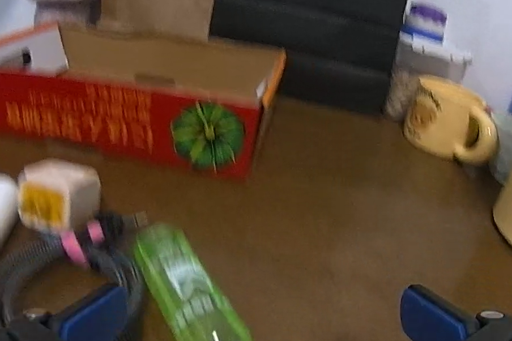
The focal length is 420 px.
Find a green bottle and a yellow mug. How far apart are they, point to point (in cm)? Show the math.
Green bottle: pixel (188, 289), depth ≈ 19.1 cm
Yellow mug: pixel (448, 119), depth ≈ 47.0 cm
Difference across the image ≈ 28.8 cm
Depth difference = 47.0 - 19.1 = 27.9 cm
Straight-line distance = √(difference across the image² + depth difference²) = √(28.8² + 27.9²) = 40.1 cm
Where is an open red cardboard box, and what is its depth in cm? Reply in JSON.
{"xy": [106, 119], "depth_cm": 32.9}
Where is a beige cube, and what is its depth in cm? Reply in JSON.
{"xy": [60, 196], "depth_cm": 22.7}
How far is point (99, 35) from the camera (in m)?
0.517
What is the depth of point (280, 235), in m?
0.296
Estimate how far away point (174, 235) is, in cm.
22.6
